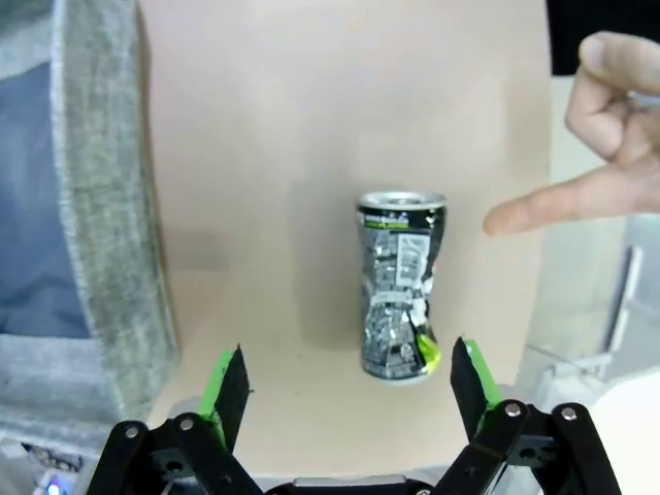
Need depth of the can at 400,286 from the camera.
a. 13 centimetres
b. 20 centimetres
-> b
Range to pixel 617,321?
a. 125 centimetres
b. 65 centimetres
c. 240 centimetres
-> a
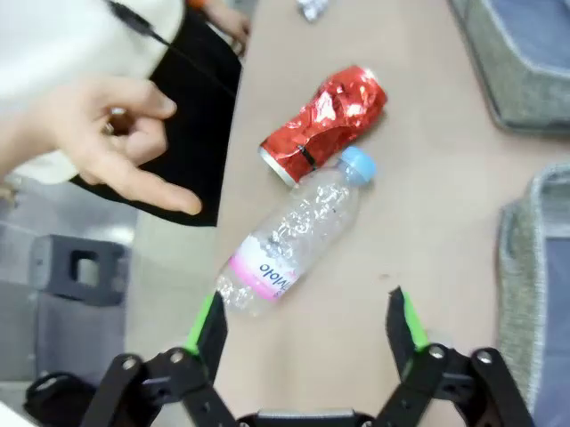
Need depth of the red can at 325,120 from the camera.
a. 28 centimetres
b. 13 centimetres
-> a
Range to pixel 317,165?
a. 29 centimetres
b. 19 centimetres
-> a
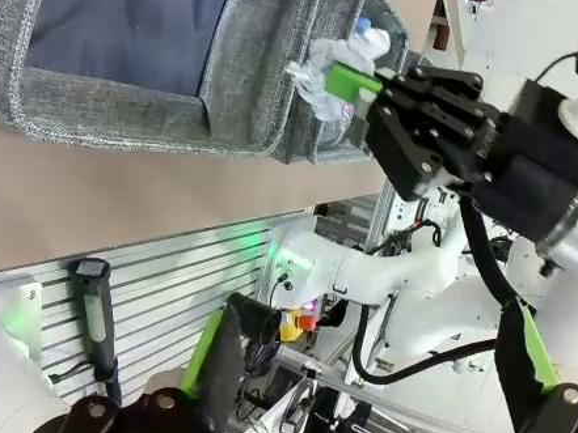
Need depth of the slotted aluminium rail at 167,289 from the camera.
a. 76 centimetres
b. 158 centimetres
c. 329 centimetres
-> a
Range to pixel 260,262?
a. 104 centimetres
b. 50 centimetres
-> a
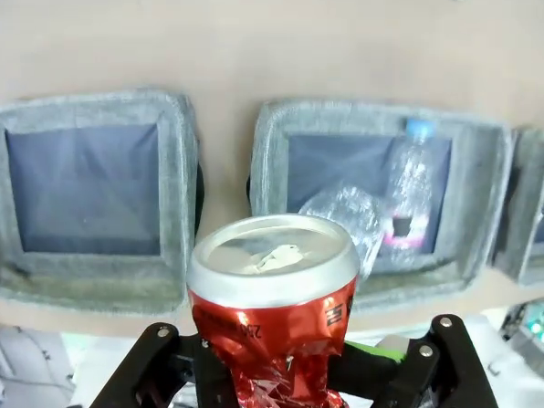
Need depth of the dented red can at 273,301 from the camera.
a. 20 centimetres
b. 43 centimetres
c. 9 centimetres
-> c
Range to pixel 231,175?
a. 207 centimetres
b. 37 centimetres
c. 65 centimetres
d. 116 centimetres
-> b
